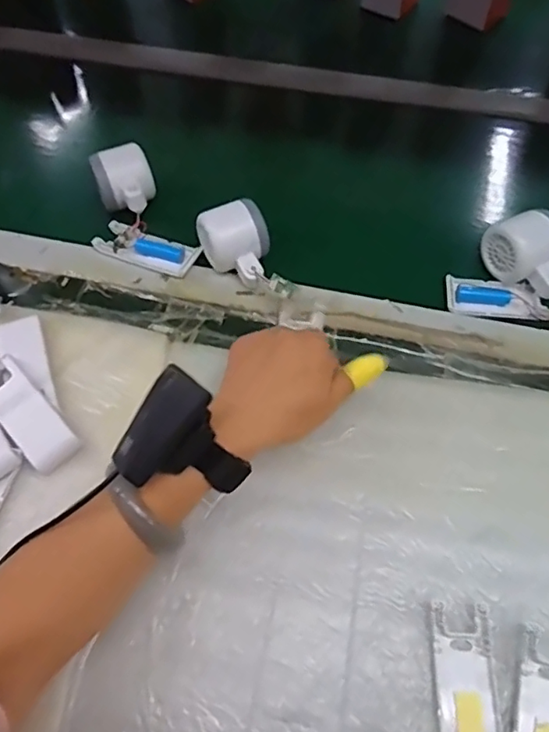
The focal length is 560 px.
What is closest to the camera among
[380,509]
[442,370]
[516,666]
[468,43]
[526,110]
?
[516,666]

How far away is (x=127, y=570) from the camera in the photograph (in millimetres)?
350

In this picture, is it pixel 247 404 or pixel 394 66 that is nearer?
pixel 247 404

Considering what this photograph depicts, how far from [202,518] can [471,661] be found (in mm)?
212

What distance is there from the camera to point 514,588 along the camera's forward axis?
390 mm

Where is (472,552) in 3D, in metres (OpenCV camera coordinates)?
(0.144, 0.136, 0.405)

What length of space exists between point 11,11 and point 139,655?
955mm

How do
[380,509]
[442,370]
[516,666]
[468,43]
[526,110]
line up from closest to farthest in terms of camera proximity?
1. [516,666]
2. [380,509]
3. [442,370]
4. [526,110]
5. [468,43]

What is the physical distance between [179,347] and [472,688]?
0.342 metres

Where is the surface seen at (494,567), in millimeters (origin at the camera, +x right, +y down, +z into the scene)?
(157, 144, 398)

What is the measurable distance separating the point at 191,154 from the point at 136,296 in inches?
20.91

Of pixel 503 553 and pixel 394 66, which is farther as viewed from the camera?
pixel 394 66

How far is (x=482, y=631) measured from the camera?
0.379 metres

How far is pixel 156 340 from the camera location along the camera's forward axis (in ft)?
1.656

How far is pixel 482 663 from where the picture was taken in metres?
0.372

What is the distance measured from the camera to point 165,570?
1.344 feet

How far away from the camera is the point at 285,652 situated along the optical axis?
38.3cm

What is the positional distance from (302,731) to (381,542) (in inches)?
5.27

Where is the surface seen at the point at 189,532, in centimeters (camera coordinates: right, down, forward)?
(-6.4, 12.6, 42.3)

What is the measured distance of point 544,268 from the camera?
1.657 feet

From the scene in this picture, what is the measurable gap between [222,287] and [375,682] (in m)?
0.352

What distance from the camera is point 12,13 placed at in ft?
2.884
